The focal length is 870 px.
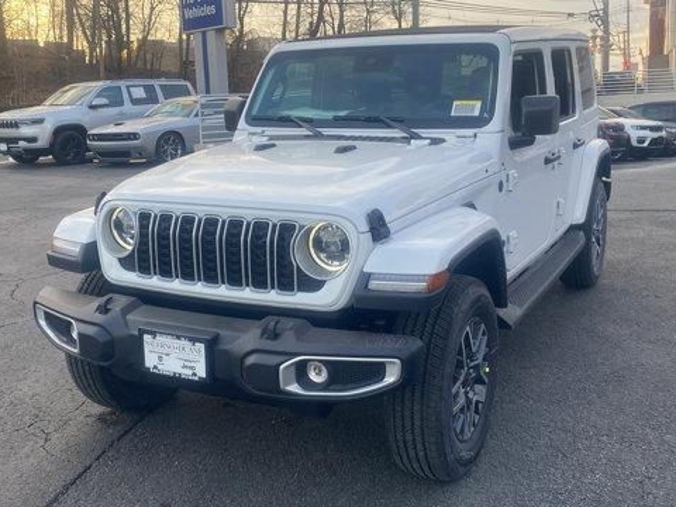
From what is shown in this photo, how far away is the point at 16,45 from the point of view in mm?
42307

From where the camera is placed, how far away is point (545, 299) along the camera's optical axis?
6.74m

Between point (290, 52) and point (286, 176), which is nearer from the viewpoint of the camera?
point (286, 176)

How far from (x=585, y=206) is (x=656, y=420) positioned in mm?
2369

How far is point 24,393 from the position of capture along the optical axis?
16.2 ft

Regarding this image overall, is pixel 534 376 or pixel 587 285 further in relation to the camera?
pixel 587 285

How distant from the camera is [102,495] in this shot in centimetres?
375

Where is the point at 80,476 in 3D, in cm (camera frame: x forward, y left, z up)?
(391, 116, -101)

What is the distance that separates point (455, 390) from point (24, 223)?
8664mm

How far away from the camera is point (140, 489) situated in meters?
3.79

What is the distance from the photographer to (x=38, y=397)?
4870 mm

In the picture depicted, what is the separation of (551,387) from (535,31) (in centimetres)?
230

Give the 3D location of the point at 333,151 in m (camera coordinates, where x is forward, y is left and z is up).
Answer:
(4.43, 0.02, 0.52)

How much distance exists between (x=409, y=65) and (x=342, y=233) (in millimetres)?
1840

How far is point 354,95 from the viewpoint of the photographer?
501cm

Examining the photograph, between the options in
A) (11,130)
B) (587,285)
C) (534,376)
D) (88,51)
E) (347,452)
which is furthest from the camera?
(88,51)

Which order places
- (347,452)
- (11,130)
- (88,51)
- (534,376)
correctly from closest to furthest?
(347,452) → (534,376) → (11,130) → (88,51)

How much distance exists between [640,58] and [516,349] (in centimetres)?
6130

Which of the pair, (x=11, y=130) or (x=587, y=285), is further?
(x=11, y=130)

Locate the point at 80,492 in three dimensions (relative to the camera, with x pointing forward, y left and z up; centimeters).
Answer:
(377, 112, -104)

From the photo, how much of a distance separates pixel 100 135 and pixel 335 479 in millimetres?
14962

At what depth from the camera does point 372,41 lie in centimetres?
511

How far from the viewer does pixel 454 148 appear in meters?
4.52
